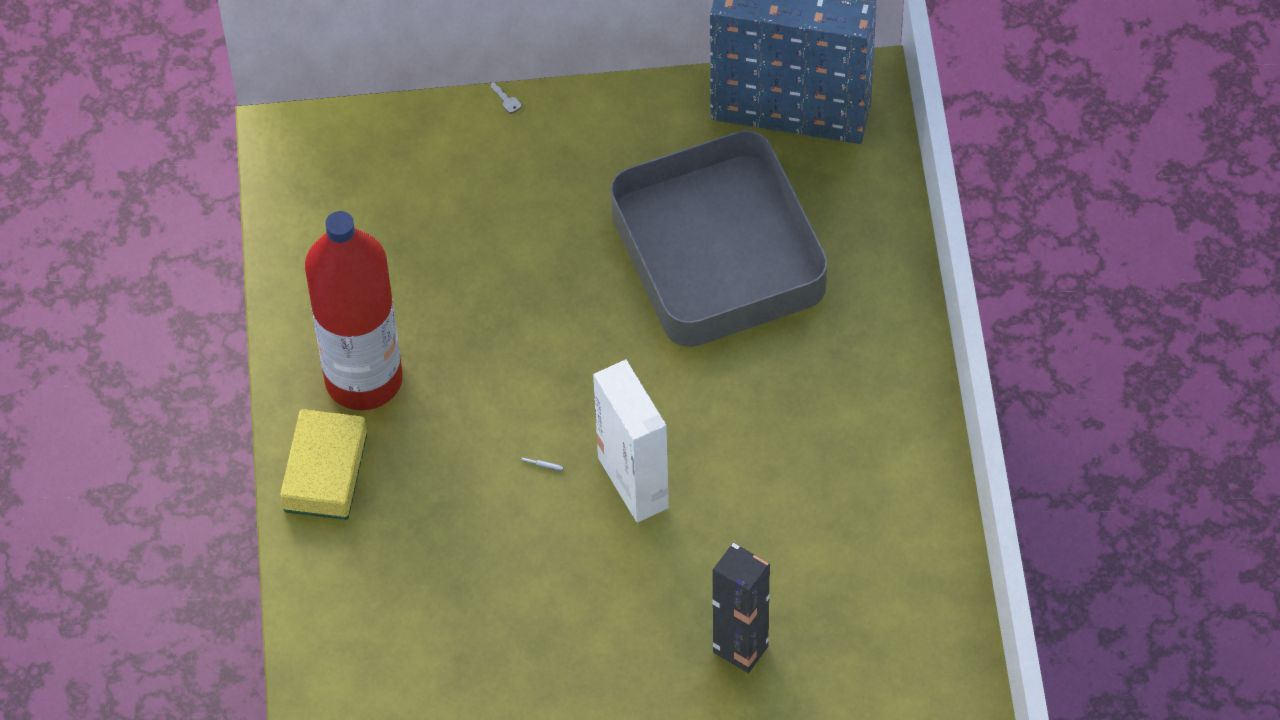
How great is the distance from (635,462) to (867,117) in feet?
2.008

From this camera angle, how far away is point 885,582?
4146 millimetres

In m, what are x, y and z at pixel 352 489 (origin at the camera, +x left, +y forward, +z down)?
(0.315, 4.202, 0.142)

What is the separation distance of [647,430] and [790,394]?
0.282 m

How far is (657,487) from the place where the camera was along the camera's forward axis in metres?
4.148

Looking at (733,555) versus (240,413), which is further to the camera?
(240,413)

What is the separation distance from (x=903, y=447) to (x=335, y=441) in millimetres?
626

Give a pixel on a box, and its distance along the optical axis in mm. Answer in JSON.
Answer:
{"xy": [741, 607], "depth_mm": 3974}

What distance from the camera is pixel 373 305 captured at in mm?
4107

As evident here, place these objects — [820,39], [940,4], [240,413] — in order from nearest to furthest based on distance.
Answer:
1. [820,39]
2. [240,413]
3. [940,4]

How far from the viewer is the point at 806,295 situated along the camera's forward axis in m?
4.308

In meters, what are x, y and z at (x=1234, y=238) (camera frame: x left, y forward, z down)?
(-0.822, 5.299, -0.168)

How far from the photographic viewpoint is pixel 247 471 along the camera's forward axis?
5.135 meters

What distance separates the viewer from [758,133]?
439.9cm

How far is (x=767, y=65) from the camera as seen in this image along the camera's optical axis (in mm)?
4356

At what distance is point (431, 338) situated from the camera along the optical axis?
4322 mm

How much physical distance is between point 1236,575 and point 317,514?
4.616 feet

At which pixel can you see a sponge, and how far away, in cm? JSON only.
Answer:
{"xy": [324, 464], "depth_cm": 419.4}
